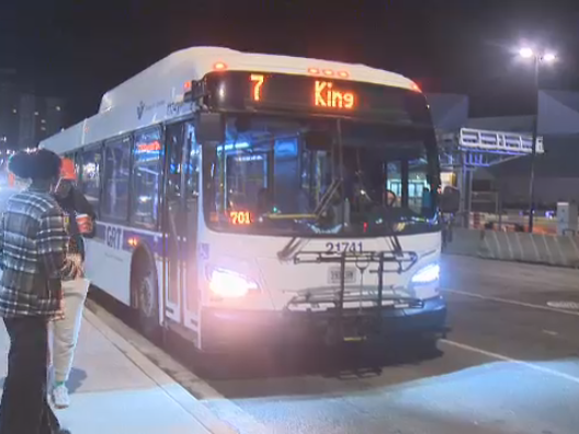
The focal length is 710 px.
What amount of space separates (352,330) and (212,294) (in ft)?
4.69

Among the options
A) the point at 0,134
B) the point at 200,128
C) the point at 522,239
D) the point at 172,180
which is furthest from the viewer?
the point at 0,134

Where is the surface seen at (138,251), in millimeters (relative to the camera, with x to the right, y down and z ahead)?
(-1908, 437, 8987)

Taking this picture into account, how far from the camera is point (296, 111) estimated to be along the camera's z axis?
23.6 feet

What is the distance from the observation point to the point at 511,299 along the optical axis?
1347cm

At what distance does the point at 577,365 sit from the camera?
8.22m

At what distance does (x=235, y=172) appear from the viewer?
23.2 ft

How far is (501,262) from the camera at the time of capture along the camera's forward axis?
21.4 meters

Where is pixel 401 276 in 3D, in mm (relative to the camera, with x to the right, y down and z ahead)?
(1162, 618, 7364)

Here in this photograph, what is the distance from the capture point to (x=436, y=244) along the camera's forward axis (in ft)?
25.4

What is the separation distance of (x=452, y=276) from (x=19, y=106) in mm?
28697

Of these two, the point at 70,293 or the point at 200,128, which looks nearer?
the point at 70,293

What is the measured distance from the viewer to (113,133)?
33.6 ft

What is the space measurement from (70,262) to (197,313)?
8.02 ft

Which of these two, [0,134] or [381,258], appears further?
[0,134]

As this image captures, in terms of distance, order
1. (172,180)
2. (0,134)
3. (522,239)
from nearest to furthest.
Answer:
1. (172,180)
2. (522,239)
3. (0,134)

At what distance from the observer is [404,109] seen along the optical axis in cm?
773

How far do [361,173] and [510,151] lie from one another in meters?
24.3

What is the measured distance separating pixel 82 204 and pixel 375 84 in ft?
10.8

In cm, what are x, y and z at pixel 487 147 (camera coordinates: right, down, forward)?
(766, -269, 2757)

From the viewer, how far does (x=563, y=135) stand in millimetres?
61886

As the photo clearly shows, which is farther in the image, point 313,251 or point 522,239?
point 522,239

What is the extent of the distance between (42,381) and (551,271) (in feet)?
56.4
